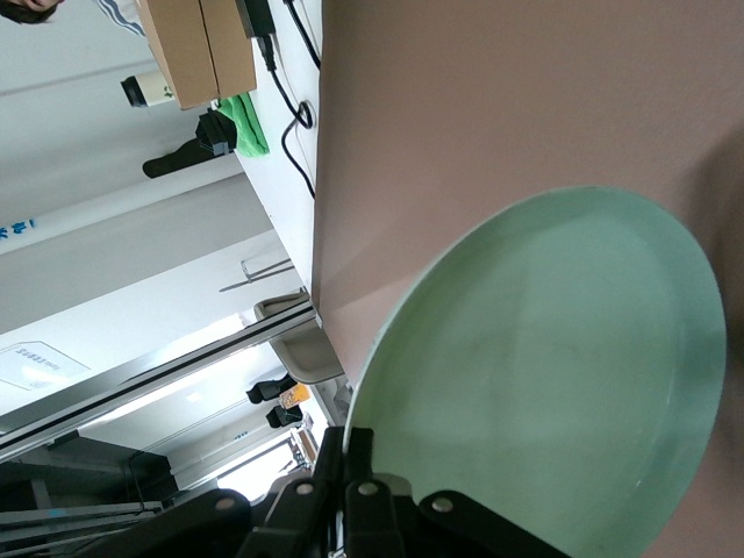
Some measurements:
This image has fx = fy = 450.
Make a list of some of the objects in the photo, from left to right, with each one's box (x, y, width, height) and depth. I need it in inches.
1. cardboard box: [137, 0, 119, 108]; 26.4 in
2. green cloth: [219, 93, 51, 64]; 34.1 in

